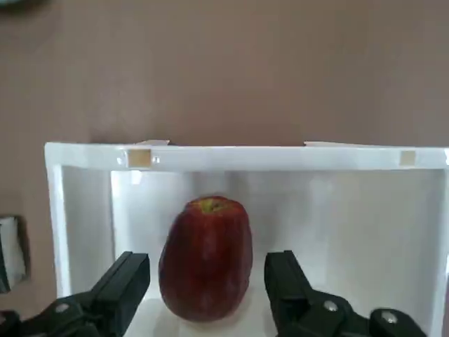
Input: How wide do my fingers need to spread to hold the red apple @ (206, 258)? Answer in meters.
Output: 0.066
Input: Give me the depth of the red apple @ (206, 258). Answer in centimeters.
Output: 17.4
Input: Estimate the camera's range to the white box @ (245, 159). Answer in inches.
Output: 4.9
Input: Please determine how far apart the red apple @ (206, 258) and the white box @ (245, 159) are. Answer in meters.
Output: 0.081
